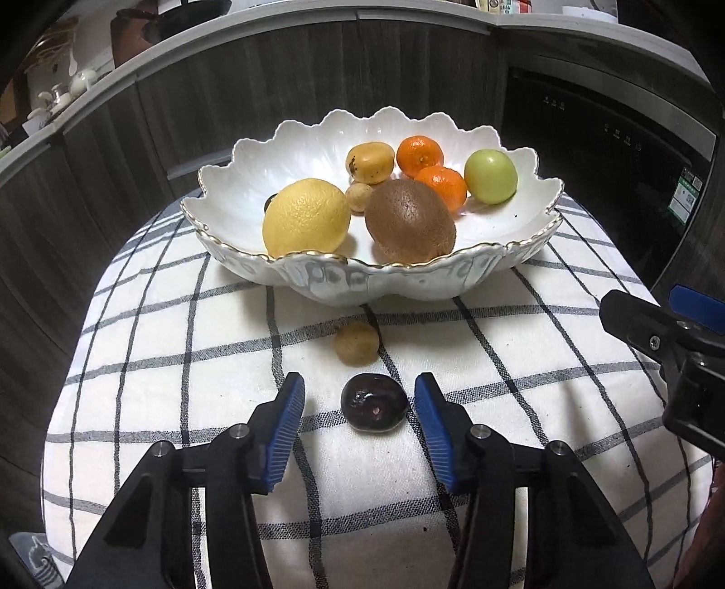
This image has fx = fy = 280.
<question>Can you measure the green fruit near 490,176 to the small tan fruit near 356,343 in centimetres? No need to be exact.</question>
<answer>approximately 17 cm</answer>
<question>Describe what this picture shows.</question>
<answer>A black gripper reaches over a table with a checked cloth, where a scalloped white bowl holds assorted fruit and two small round fruits lie in front of it.</answer>
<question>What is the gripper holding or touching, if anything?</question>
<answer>Nothing that can be seen</answer>
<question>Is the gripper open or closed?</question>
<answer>The gripper is open.</answer>
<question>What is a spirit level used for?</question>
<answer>It is used to check whether a surface is perfectly horizontal or vertical.</answer>
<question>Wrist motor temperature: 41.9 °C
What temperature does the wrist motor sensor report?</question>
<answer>41.9 °C</answer>
<question>Which is the closer of the two, the dark plum near 374,404 or the kiwi near 410,222?</question>
<answer>the dark plum</answer>
